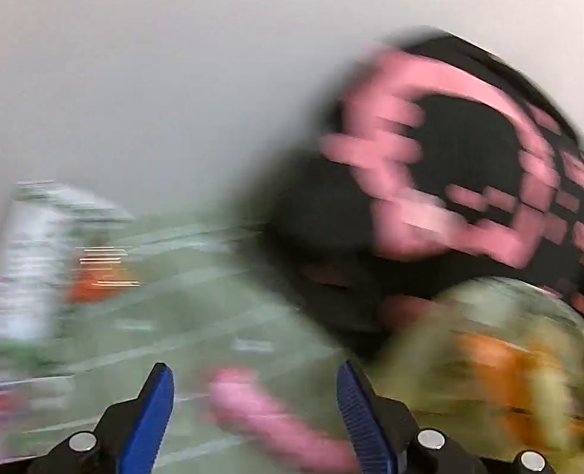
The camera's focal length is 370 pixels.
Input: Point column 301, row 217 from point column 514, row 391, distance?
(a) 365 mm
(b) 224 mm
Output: (b) 224 mm
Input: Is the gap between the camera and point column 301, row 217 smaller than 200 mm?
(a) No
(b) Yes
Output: (a) No
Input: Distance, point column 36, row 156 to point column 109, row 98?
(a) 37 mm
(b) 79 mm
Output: (b) 79 mm
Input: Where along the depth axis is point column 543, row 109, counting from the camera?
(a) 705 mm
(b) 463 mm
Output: (b) 463 mm
